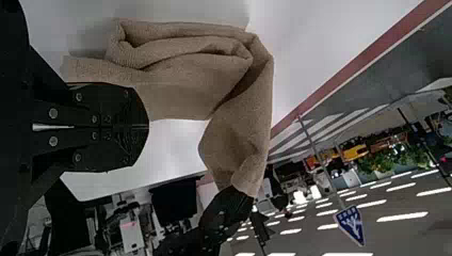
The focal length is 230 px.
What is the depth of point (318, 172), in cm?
810.4
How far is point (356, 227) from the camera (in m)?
3.04
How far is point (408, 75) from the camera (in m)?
3.85
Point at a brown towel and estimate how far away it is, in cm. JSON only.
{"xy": [195, 66], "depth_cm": 29.6}
